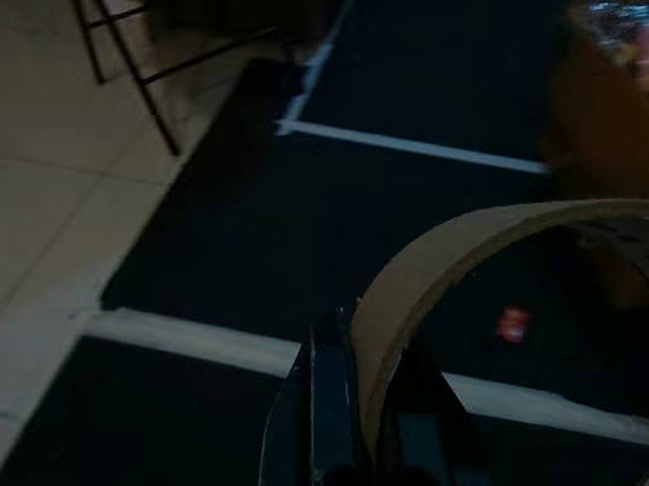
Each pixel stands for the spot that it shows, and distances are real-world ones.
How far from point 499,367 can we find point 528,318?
122 mm

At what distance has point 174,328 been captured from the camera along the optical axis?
912 millimetres

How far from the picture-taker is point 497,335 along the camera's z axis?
905 millimetres

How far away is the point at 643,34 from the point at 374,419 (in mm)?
1025

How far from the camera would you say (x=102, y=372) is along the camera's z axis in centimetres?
86.3

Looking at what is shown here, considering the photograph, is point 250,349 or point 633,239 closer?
point 633,239

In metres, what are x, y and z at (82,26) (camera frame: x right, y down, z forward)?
(-0.608, -0.545, 1.262)

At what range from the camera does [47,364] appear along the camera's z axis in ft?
2.91

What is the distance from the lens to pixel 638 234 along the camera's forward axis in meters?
0.09

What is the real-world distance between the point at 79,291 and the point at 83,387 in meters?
0.21

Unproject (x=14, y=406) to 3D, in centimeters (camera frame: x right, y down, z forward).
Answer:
(-52.5, 27.6, 84.2)

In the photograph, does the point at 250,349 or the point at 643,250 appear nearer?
the point at 643,250

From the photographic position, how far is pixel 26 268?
3.322ft

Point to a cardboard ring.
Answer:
(514, 364)

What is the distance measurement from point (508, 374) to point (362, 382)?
34.28 inches

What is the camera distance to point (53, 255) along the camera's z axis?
1.03 meters

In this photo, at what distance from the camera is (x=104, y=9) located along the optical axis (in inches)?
42.83
